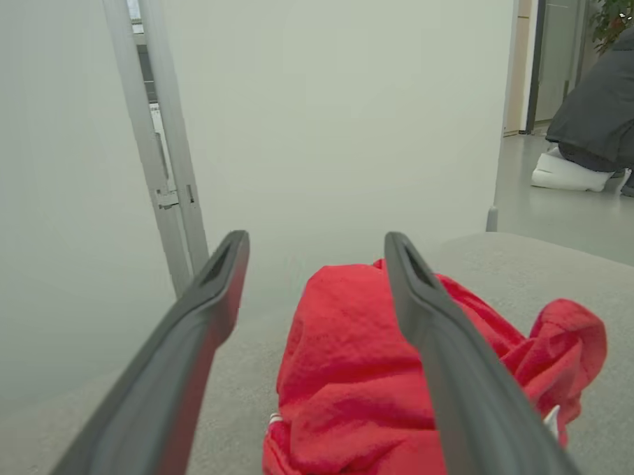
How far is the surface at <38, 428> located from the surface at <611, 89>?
Straight line: 237.7 cm.
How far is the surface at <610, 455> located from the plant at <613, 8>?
Straight line: 473.7 cm.
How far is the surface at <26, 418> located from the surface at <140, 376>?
Straight line: 36.9 cm.
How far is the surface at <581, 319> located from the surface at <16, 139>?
Straight line: 68.6 cm.
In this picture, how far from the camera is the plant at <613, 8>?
Maybe 323.4 cm.
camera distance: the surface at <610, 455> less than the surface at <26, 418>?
yes
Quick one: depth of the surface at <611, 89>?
Estimated at 165.7 cm.
